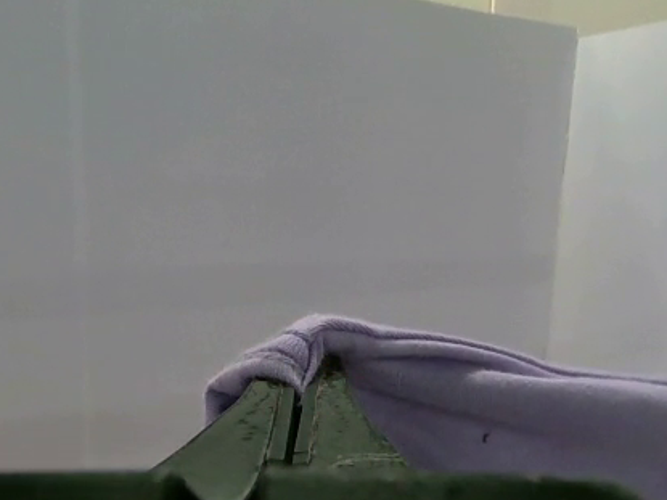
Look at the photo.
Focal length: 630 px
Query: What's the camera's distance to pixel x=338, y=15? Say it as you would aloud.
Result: Thirty-six inches
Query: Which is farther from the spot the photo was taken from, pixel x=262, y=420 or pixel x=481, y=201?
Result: Pixel x=481, y=201
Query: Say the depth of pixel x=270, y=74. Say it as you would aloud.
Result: Thirty-five inches
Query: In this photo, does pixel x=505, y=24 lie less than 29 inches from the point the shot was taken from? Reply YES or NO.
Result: NO
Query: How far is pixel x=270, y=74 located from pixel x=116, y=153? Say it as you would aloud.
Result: Nine inches
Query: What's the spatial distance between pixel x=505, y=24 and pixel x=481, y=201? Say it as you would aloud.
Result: Eleven inches
